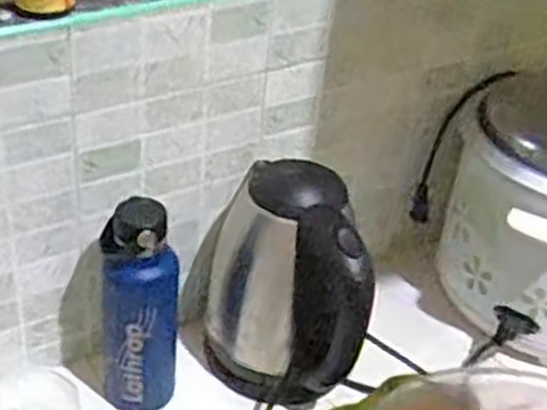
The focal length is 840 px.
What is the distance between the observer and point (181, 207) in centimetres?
85.1

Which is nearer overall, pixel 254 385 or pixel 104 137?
pixel 104 137

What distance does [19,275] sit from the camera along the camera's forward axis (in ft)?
2.535

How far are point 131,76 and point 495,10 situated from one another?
0.451 meters

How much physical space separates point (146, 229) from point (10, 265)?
15.1 cm

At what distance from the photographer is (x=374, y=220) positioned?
1036 millimetres

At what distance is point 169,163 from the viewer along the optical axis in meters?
0.807

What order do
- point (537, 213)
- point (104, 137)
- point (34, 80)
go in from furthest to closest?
point (537, 213) → point (104, 137) → point (34, 80)

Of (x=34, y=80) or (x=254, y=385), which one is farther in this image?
(x=254, y=385)

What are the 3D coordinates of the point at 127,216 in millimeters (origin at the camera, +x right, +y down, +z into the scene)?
(-128, 10, 721)

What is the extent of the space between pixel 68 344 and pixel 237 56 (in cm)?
36.7

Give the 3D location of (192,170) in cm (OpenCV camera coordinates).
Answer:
(-8.1, -3.4, 82.6)

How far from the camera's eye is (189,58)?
760 mm

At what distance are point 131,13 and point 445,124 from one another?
419mm

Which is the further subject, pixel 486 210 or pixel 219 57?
pixel 486 210

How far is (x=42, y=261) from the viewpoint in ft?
2.564

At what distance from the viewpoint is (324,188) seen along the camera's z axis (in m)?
0.806

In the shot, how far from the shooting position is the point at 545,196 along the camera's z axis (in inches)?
32.77

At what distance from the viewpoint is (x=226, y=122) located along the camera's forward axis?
32.39 inches

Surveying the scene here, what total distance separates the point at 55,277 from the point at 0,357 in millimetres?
103

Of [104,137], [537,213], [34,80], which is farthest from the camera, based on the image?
[537,213]

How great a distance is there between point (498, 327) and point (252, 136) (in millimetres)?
327

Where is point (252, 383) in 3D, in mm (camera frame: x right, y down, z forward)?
(-23, 185, 878)
